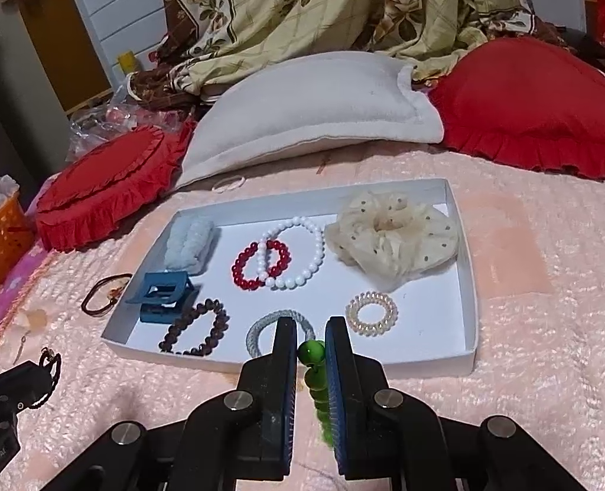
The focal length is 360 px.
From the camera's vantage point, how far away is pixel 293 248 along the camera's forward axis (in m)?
0.384

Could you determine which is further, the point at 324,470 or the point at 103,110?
the point at 103,110

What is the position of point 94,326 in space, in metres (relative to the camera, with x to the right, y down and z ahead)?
(-0.251, 0.099, 0.381)

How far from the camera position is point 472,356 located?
212mm

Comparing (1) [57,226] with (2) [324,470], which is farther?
(1) [57,226]

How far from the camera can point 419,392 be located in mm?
233

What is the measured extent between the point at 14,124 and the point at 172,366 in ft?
6.230

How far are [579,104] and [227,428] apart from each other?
49.7cm

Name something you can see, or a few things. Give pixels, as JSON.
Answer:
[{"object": "green bead bracelet", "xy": [314, 378]}]

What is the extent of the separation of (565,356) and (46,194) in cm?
81.7

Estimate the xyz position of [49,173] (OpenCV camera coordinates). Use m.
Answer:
(-1.359, -0.380, 1.591)

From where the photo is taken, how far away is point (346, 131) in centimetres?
45.0

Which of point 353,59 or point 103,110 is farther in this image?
point 103,110

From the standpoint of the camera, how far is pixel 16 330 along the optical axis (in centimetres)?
41.7

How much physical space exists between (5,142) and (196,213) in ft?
4.603

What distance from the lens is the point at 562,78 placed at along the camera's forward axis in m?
0.358

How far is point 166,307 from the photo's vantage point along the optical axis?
0.351 meters

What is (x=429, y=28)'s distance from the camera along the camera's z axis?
805 mm
